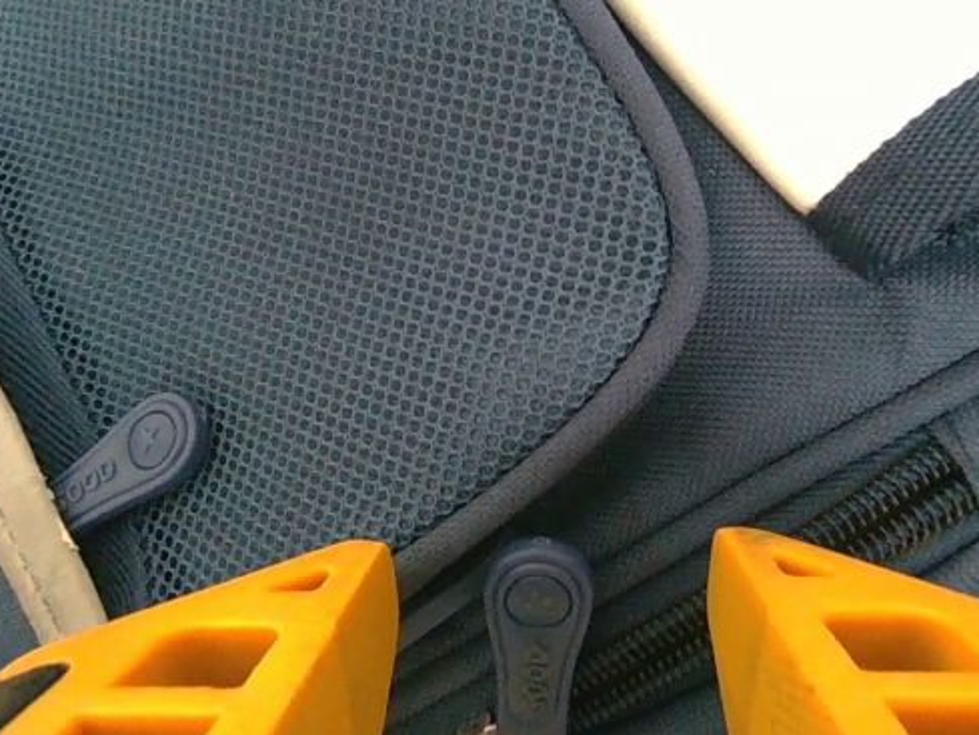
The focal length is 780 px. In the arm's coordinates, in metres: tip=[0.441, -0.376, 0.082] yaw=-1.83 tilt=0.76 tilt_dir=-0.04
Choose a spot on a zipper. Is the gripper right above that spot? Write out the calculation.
Zipper: pixel (917, 499)
Going straight down, the gripper lands at: (547, 567)
Error right in the image ≈ 0.044 m
Error up in the image ≈ 0.009 m
Image right, in the arm's axes = (cos(yaw), sin(yaw)) = (cos(-1.83), sin(-1.83)) = (-0.256, -0.967)
Image up, in the arm's axes = (-sin(yaw), cos(yaw)) = (0.967, -0.256)
Move = error right × image right + error up × image up = 0.044 × (-0.256, -0.967) + 0.009 × (0.967, -0.256) = (-0.003, -0.045) m
New position = tip + move = (0.441, -0.376) + (-0.003, -0.045) = (0.438, -0.421) m
Distance to move = √((-0.003)² + (-0.045)²) = 0.045 m
Lined up (within 0.02 m)? 0.045 ≥ 0.02, so no
